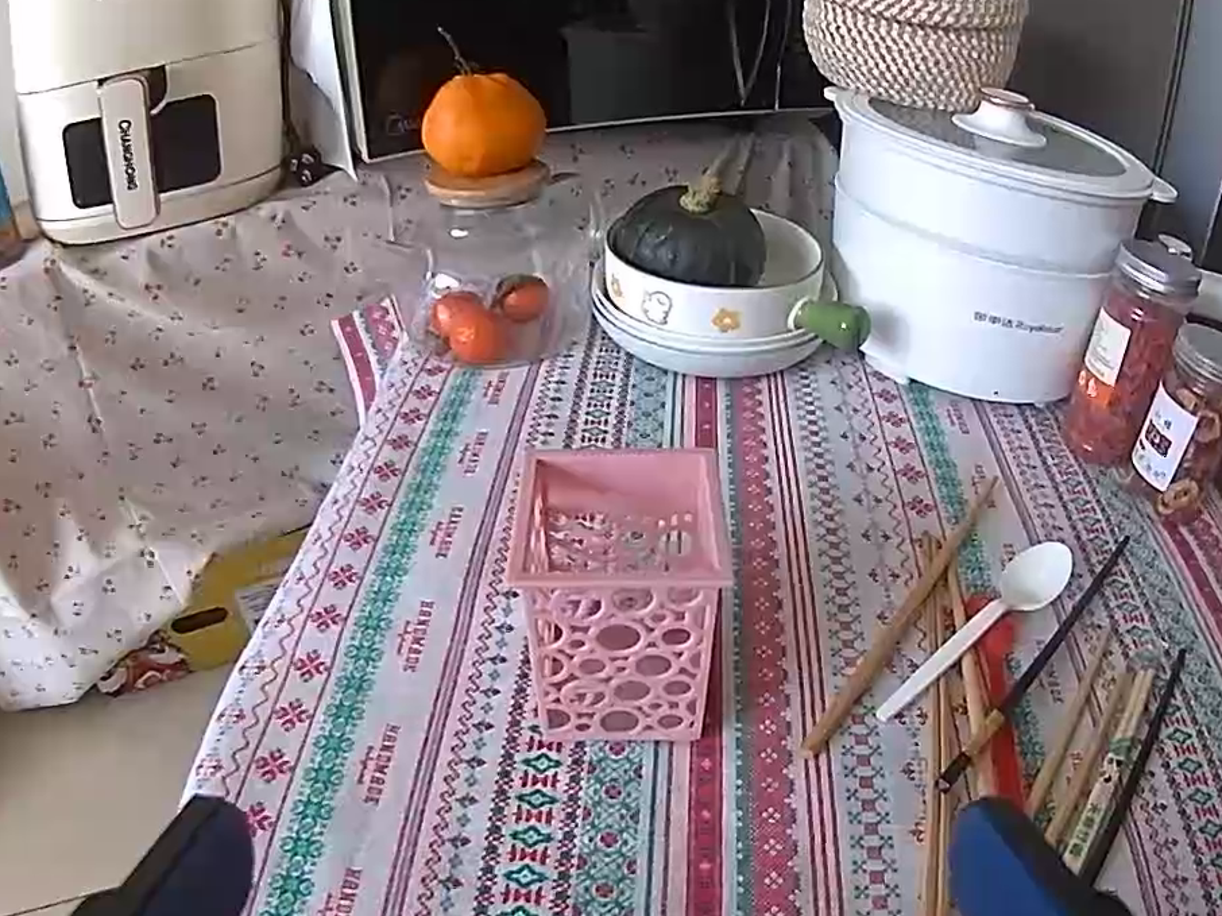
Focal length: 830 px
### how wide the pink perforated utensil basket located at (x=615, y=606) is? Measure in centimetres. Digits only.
7.0

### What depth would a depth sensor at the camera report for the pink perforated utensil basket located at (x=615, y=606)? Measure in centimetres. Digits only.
28.5

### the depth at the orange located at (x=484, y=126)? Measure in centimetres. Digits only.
46.0

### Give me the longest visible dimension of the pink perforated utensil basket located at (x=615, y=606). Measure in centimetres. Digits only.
11.8

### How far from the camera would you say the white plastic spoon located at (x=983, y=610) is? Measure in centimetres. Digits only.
37.5

